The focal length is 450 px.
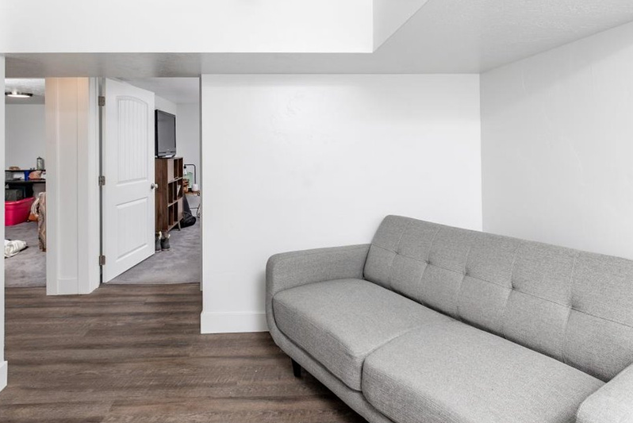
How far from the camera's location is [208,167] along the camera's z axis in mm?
3031

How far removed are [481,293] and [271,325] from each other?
113cm

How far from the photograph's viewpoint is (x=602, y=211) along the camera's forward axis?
2.09 meters

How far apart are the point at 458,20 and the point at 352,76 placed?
122cm

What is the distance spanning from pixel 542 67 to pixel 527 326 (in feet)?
4.56

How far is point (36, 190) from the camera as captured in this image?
8.61 m

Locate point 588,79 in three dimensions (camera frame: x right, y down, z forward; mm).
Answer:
(1227, -593, 2147)

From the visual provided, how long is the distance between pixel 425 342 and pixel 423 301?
0.58 meters

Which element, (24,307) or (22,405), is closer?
(22,405)

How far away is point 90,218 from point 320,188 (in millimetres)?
2223

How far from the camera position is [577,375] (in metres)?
1.56

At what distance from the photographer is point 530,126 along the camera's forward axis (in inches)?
101

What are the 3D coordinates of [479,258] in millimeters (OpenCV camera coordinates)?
(773, 225, 2203)

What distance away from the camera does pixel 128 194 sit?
4.64 metres

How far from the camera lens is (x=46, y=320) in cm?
328

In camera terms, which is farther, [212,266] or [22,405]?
[212,266]

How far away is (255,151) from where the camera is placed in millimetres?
3056

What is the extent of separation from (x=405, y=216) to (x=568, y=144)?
1097 millimetres

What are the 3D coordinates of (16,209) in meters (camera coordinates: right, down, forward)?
(-5.21, -0.04, 7.55)

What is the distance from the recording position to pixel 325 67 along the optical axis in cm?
285

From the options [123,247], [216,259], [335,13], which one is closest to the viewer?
[335,13]

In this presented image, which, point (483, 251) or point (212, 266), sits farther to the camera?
point (212, 266)

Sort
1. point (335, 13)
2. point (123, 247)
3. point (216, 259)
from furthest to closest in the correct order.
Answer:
1. point (123, 247)
2. point (216, 259)
3. point (335, 13)
